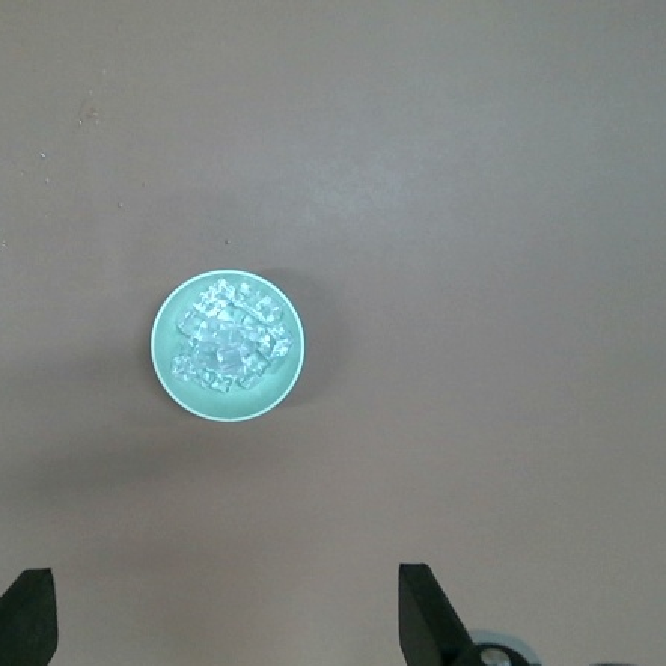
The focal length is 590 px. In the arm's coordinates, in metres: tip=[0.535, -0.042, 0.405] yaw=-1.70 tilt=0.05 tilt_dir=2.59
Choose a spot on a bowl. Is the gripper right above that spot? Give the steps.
Bowl: at (237, 406)
Spot straight below the gripper: (258, 361)
Error right in the picture ≈ -0.019 m
Error up in the picture ≈ -0.039 m
Picture right, in the arm's axes = (cos(yaw), sin(yaw)) = (cos(-1.70), sin(-1.70)) = (-0.129, -0.992)
Picture up, in the arm's axes = (-sin(yaw), cos(yaw)) = (0.992, -0.129)
Move = error right × picture right + error up × picture up = -0.019 × (-0.129, -0.992) + (-0.039) × (0.992, -0.129) = (-0.036, 0.024) m
Goal = tip + move = (0.535, -0.042) + (-0.036, 0.024) = (0.499, -0.018) m
Distance to move = √((-0.036)² + 0.024²) = 0.043 m
Lined up (within 0.02 m)? 0.043 ≥ 0.02, so no
